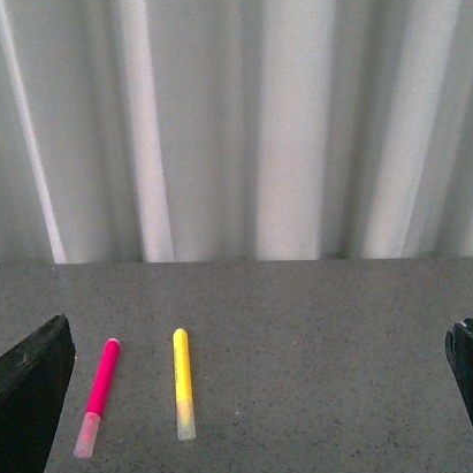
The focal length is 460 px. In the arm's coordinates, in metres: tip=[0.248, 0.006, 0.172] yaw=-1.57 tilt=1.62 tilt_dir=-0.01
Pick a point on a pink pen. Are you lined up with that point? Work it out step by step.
Pink pen: at (98, 394)
Going straight down, the gripper lands: below the picture
Gap right in the picture ≈ -0.128 m
Gap up in the picture ≈ 0.237 m
Picture right, in the arm's axes = (cos(yaw), sin(yaw)) = (cos(-1.57), sin(-1.57)) = (0.001, -1.000)
Picture up, in the arm's axes = (-sin(yaw), cos(yaw)) = (1.000, 0.001)
Move = gap right × picture right + gap up × picture up = -0.128 × (0.001, -1.000) + 0.237 × (1.000, 0.001) = (0.237, 0.128) m
Target = tip + move = (0.248, 0.006) + (0.237, 0.128) = (0.485, 0.134) m
Distance to move = √(0.237² + 0.128²) = 0.269 m
Lined up (within 0.02 m)? 0.269 ≥ 0.02, so no
